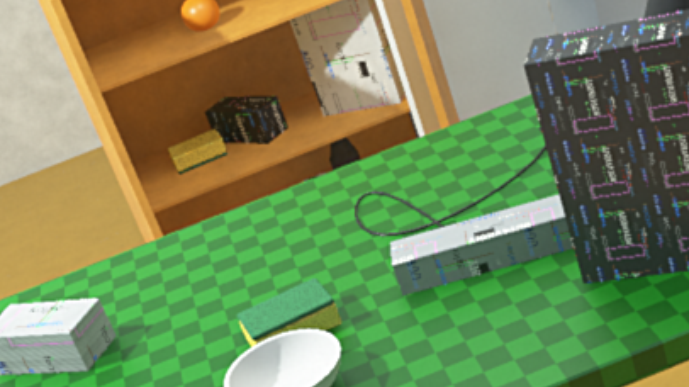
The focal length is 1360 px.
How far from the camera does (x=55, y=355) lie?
138.4 cm

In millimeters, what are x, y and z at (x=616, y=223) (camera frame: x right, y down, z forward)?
(239, 26, 1189)

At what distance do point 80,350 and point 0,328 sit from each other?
0.10 metres

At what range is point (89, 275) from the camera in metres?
1.58

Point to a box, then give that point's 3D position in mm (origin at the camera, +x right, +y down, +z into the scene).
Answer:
(48,336), at (-297, 144, 1373)

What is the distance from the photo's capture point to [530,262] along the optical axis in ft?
4.24

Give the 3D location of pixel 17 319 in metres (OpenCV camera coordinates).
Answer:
(-0.339, 0.131, 1.420)

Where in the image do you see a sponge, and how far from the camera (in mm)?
(291, 313), 1290 mm

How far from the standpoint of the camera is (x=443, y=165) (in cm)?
154.0

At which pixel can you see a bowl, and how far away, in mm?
[284, 372], 1246 mm

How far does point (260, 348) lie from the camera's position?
124.9 centimetres

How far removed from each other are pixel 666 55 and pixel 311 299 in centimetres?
41.3

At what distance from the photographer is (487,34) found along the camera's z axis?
250.4 cm

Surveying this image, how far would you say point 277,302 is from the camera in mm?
1316

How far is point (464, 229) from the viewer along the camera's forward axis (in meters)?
1.31
